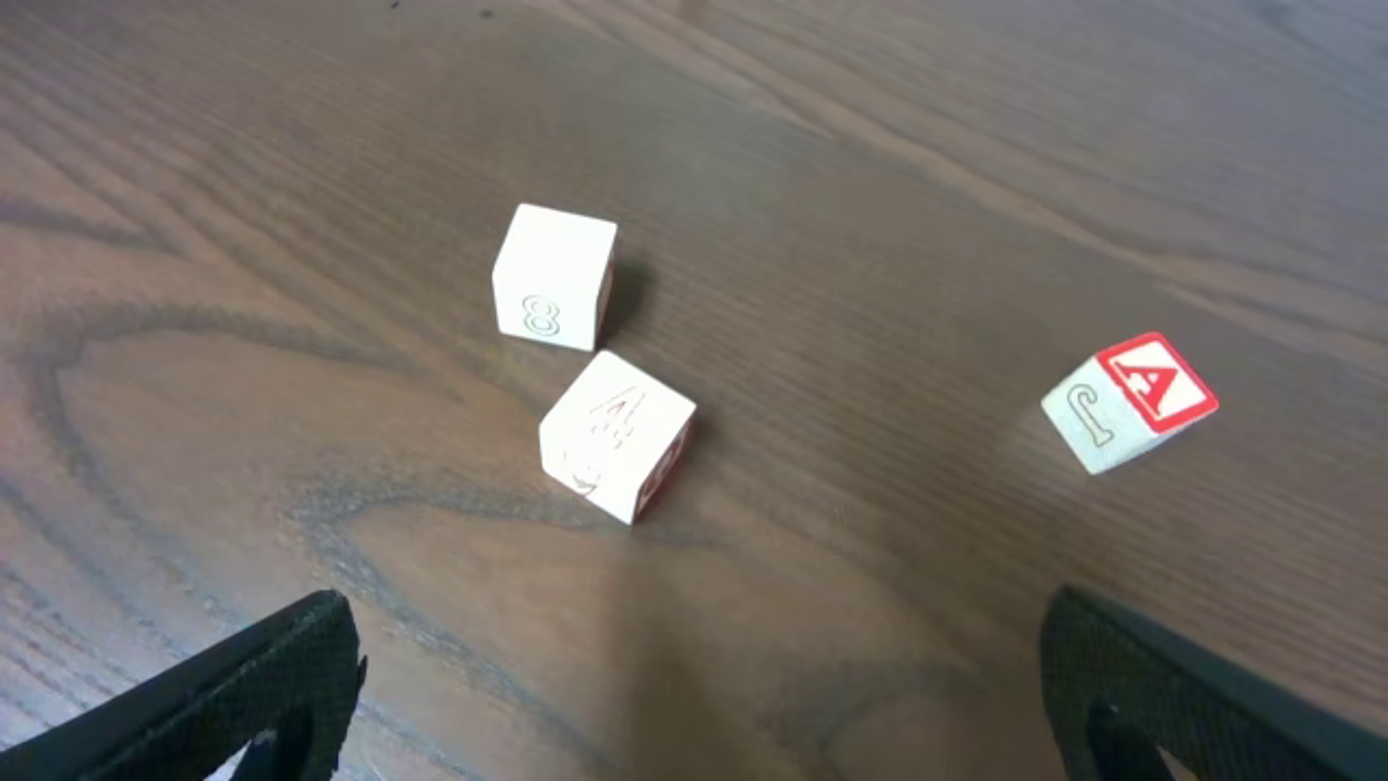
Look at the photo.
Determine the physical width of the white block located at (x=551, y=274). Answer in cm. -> 3.1cm
